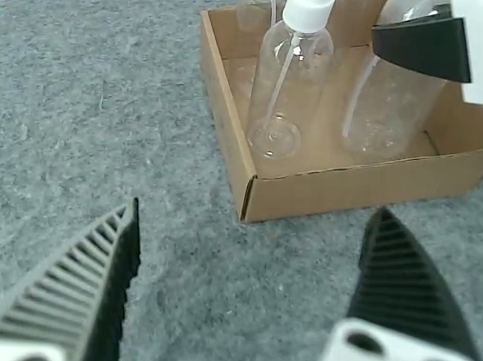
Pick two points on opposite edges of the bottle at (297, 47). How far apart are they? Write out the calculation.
Actual size ≈ 4.2 cm
Endpoints: (264, 38), (330, 56)
Size in the image = √((330 - 264)² + (56 - 38)²) = 68 px
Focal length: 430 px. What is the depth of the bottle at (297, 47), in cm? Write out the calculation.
Depth = focal length × actual size / size in the image = 430 × 4.2 / 68 = 26.6 cm
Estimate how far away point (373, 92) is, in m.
0.278
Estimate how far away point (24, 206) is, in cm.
31.9
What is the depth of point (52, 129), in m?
0.362
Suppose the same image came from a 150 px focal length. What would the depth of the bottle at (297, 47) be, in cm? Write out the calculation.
Depth = focal length × actual size / size in the image = 150 × 4.2 / 68 = 9.3 cm
